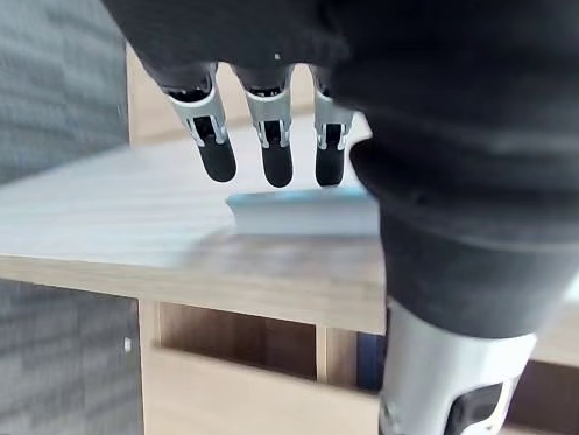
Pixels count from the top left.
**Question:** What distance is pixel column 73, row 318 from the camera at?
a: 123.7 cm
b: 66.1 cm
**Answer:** b

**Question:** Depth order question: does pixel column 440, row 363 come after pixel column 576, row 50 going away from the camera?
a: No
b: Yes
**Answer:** b

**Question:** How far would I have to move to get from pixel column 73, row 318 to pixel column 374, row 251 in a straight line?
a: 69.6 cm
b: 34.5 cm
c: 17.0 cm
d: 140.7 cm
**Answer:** a

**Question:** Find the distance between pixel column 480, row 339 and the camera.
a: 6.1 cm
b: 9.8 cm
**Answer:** a

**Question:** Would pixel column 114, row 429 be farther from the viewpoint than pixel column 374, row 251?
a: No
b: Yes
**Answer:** b

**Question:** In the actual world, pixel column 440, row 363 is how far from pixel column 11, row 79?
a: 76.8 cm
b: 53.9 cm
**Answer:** a

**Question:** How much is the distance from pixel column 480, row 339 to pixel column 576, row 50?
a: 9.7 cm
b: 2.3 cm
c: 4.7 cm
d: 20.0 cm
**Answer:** c

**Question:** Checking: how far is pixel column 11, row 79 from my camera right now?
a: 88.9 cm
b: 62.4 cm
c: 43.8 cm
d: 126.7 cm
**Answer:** b

